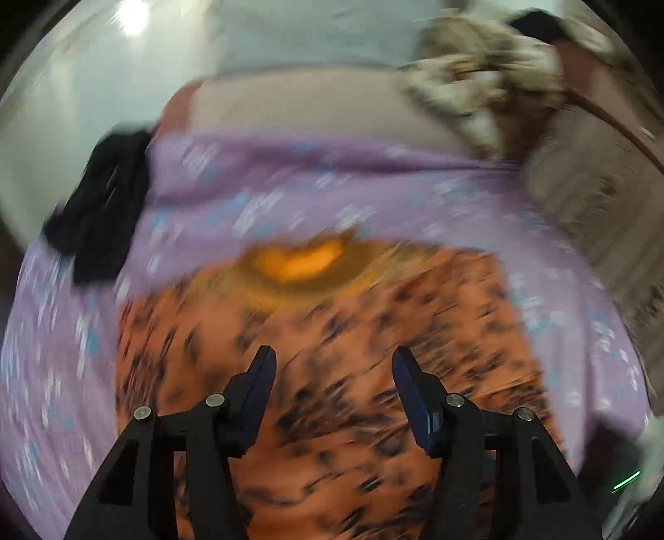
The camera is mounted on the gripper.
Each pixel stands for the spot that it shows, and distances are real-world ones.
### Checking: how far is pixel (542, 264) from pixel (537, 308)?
4.4 inches.

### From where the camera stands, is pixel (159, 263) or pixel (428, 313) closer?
Pixel (428, 313).

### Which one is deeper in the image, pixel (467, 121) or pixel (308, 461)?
Pixel (467, 121).

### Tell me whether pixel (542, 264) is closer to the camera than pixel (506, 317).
No.

